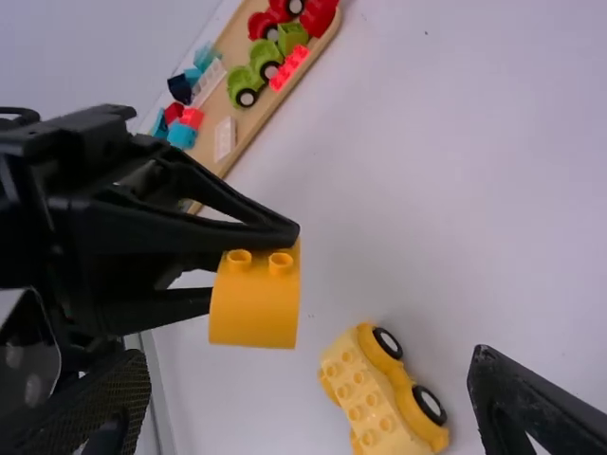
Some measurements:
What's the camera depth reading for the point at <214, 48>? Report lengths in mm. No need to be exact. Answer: 622
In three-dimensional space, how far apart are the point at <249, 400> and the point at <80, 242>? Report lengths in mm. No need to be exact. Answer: 267
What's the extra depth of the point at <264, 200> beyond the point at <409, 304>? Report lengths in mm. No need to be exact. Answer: 151
